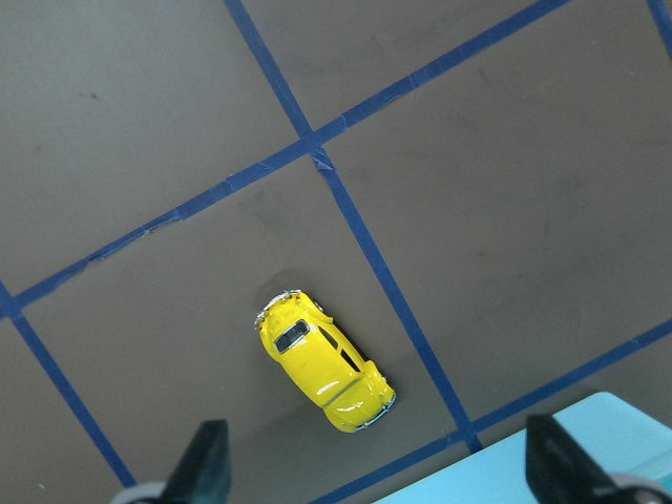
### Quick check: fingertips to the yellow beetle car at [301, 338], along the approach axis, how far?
approximately 155 mm

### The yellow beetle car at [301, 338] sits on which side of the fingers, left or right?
left

